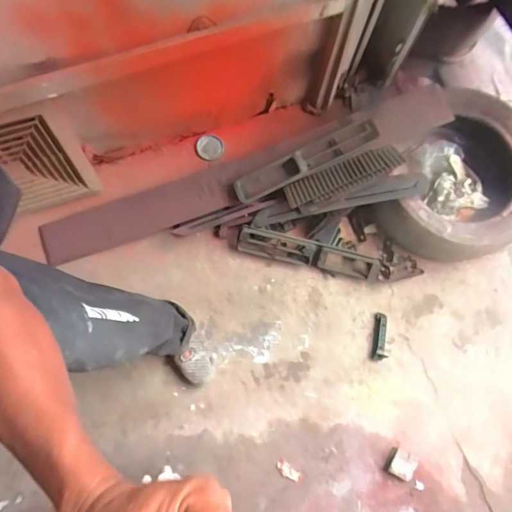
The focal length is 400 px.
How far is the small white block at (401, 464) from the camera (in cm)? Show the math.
Edges: (387, 457), (415, 471)
True size ≈ 9.0 cm
Size in the image = √((415 - 387)² + (471 - 457)²) = 31 px
Distance = focal length × true size / size in the image = 400 × 9.0 / 31 = 116.1 cm
